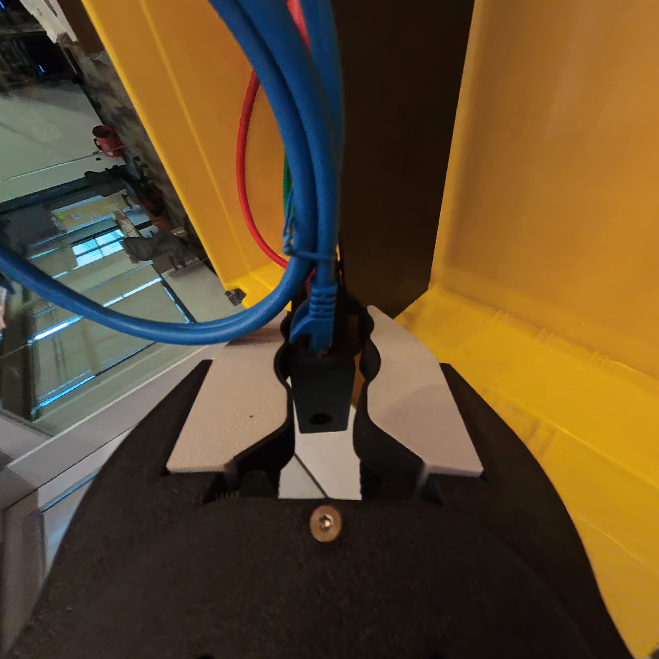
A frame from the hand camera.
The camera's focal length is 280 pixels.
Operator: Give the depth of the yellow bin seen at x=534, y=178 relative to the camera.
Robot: about 117 mm
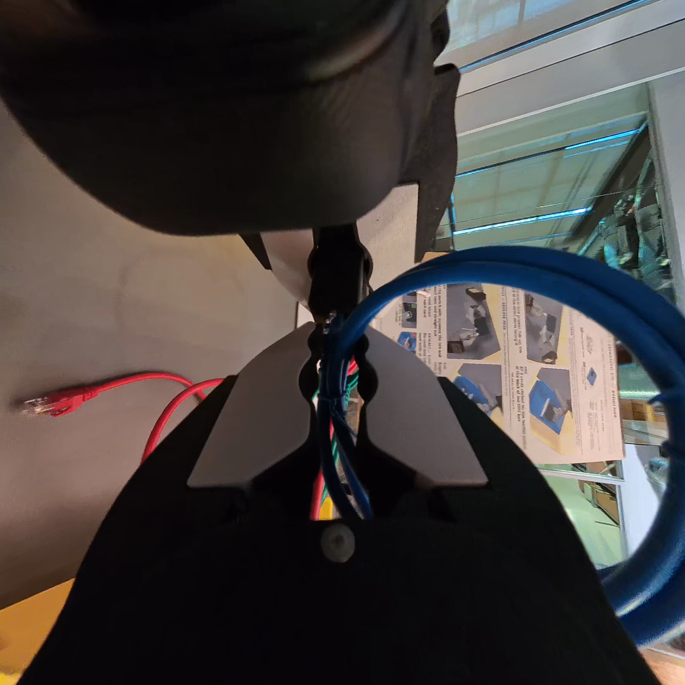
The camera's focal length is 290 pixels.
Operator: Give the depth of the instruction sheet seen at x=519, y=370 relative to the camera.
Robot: about 431 mm
